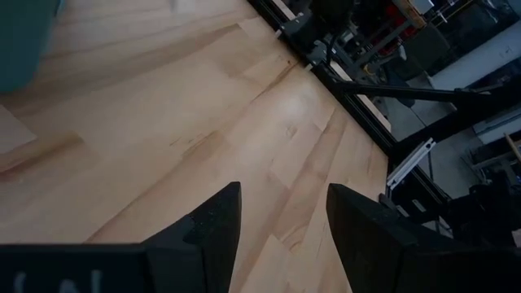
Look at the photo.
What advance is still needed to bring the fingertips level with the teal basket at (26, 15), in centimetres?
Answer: Roughly 9 centimetres.
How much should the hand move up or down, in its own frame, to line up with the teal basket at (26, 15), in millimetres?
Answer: 78 millimetres up.
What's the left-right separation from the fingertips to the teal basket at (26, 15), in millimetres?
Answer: 159 millimetres left.
